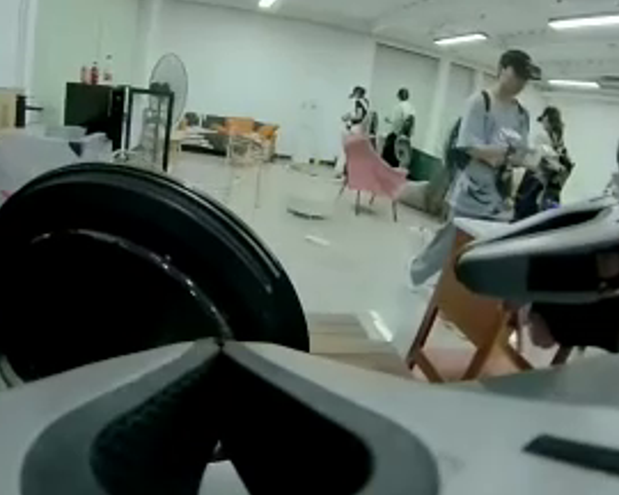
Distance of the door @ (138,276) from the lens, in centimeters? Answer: About 35.2 cm.
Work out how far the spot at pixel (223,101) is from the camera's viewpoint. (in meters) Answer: About 5.498 m.
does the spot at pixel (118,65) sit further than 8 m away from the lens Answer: No.
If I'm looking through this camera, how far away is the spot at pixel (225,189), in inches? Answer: About 159.8 in.
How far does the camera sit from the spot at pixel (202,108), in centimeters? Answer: About 546.3 cm.
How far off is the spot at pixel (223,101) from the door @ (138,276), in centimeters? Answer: About 587.3 cm.
